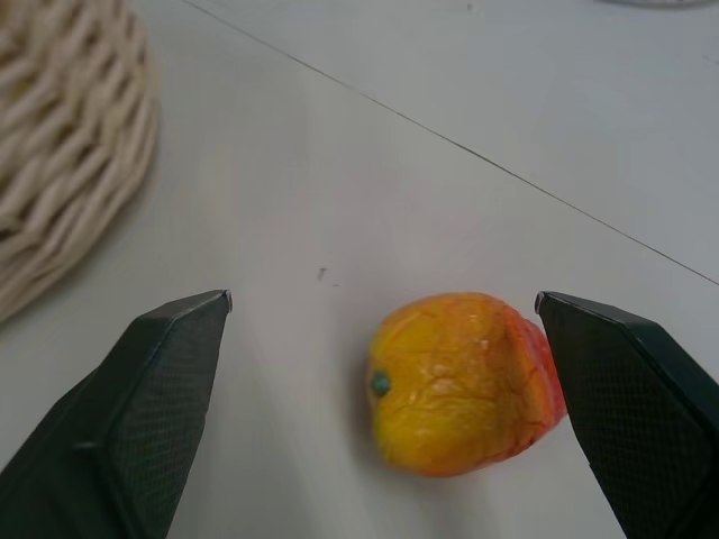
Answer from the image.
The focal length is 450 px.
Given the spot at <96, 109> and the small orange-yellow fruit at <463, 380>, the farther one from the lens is the spot at <96, 109>.
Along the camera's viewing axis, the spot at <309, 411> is 13 cm out.
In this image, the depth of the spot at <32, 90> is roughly 10 cm.
